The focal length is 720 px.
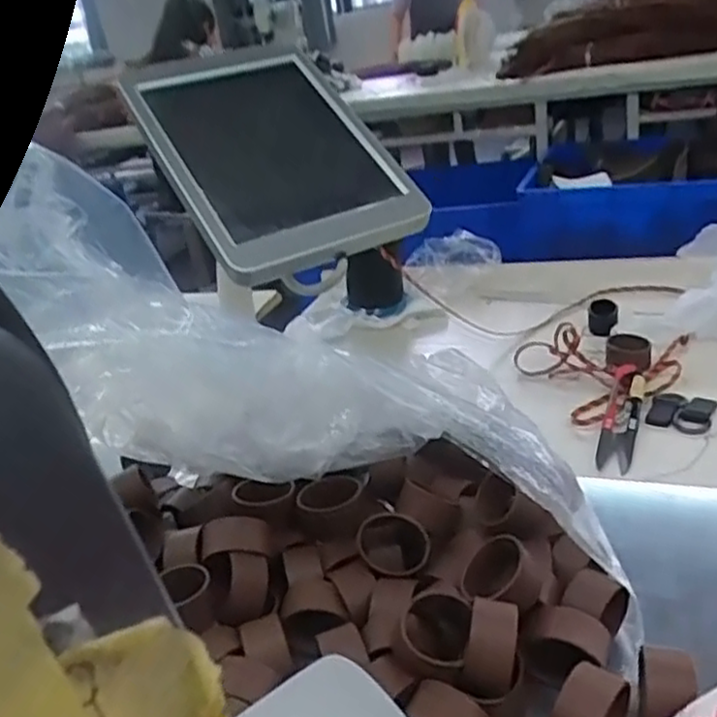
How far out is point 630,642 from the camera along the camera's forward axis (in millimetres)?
333

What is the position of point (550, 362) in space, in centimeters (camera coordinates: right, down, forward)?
(14.8, 0.3, 55.6)

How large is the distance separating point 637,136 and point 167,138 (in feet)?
7.68

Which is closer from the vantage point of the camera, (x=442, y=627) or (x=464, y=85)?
(x=442, y=627)

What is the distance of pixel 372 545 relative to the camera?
36.3 centimetres

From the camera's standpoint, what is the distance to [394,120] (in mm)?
2625

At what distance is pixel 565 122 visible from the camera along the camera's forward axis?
8.388 ft

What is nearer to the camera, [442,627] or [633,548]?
[442,627]

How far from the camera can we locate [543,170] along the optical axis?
6.784 feet

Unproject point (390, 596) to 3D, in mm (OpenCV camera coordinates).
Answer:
(15, 108, 328)

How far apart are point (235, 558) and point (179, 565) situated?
3.0cm

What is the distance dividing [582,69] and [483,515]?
2213 mm

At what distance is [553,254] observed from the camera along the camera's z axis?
2.21 metres

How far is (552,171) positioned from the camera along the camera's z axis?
2055 mm

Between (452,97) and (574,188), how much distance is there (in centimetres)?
67.7

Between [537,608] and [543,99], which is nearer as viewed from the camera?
[537,608]

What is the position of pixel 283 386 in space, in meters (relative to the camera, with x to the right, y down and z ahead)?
(-0.034, 0.013, 0.332)

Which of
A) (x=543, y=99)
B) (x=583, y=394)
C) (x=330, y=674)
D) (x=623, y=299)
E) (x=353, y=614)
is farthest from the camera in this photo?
(x=543, y=99)

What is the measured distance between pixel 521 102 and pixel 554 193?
25.81 inches

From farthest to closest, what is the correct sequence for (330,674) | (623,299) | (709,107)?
(709,107)
(623,299)
(330,674)

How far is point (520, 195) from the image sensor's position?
2069 mm

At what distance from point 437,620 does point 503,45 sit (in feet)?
8.53

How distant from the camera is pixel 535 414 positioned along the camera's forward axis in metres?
0.53
